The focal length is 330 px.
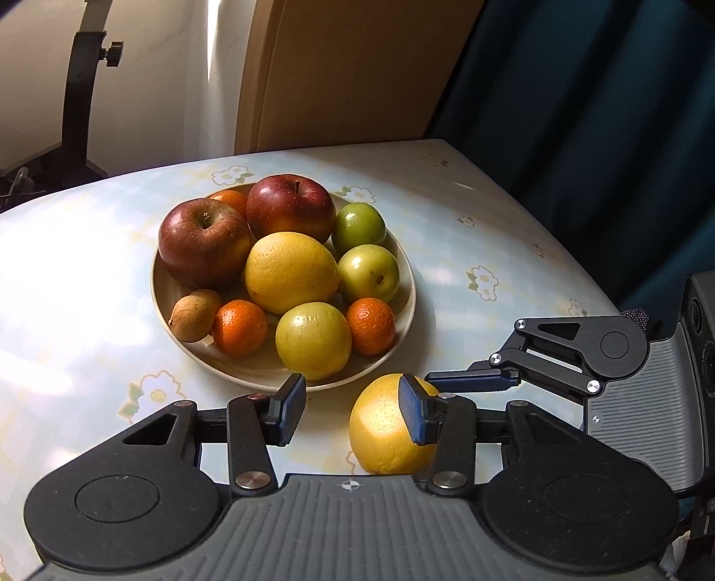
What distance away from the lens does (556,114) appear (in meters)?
0.409

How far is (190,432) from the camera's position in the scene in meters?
0.077

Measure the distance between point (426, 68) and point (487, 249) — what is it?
0.304 m

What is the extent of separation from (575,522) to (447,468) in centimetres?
3.1

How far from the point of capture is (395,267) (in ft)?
0.797

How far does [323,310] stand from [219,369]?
0.073 meters

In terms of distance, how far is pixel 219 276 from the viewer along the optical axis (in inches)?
8.10

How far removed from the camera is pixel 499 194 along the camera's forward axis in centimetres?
47.5

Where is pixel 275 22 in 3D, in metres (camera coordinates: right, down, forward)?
(-0.085, -0.308, 0.265)

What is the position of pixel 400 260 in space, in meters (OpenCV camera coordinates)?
(0.040, -0.034, 0.276)

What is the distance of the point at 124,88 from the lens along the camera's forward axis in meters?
0.603

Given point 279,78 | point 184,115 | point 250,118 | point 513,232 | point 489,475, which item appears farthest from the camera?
point 184,115

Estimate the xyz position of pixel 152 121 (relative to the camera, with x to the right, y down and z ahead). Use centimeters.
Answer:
(-57.8, -52.3, 73.7)

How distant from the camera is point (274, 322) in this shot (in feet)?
0.742

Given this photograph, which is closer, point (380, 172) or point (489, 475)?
point (489, 475)

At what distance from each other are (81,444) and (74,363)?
5.9 centimetres

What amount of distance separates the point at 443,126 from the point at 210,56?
47.6cm

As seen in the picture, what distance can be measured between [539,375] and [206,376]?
0.202 m

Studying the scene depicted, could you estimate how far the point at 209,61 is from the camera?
490 millimetres

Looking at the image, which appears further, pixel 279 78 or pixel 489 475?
pixel 279 78

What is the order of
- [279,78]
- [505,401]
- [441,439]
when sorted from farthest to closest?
[279,78] → [505,401] → [441,439]

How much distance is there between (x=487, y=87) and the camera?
46.2 centimetres

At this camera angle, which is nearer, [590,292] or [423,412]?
[423,412]
